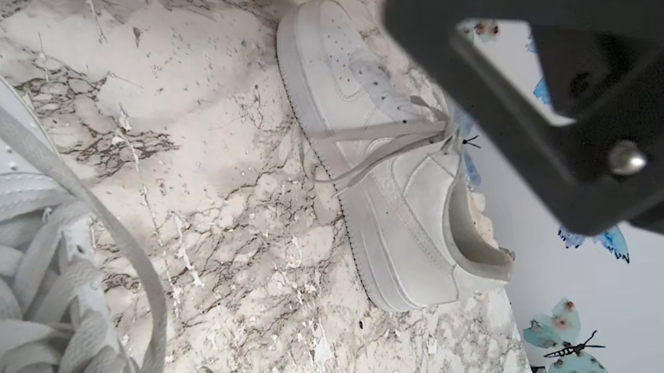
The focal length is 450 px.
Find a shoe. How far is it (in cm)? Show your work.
Position in the image: (430, 258)
Endpoints: (330, 174), (457, 123)
Apparent span = √((457 - 330)² + (174 - 123)²) = 137 px
Actual span ≈ 11.3 cm
Distance from the camera = focal length × actual span / apparent span = 450 × 11.3 / 137 = 37.1 cm
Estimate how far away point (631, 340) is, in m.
0.668
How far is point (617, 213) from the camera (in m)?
0.085
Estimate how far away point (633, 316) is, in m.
0.664
